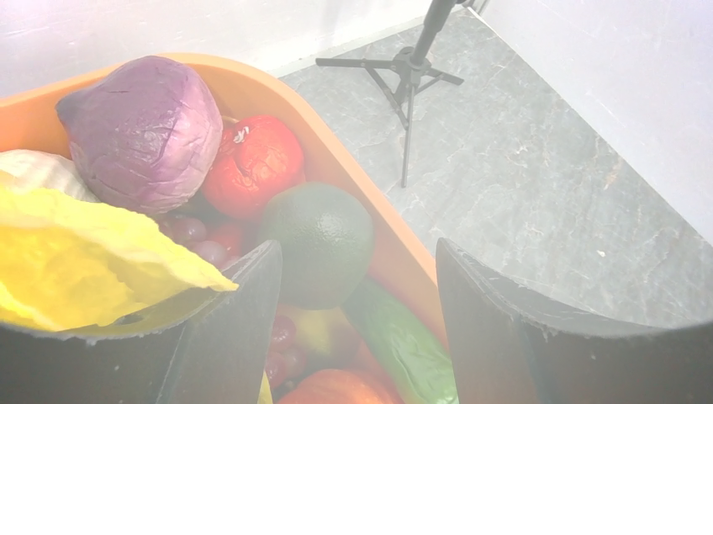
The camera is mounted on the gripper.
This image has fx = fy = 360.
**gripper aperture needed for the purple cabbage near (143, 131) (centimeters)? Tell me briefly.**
6.4 centimetres or so.

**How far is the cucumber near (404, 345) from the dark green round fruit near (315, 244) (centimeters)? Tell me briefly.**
Roughly 6.8 centimetres in a straight line.

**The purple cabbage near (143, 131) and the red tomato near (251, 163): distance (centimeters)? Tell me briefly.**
approx 5.2 centimetres

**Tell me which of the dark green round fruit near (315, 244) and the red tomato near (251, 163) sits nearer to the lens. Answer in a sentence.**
The dark green round fruit is closer.

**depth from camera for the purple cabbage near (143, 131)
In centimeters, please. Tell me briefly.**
Estimated at 13.9 centimetres.

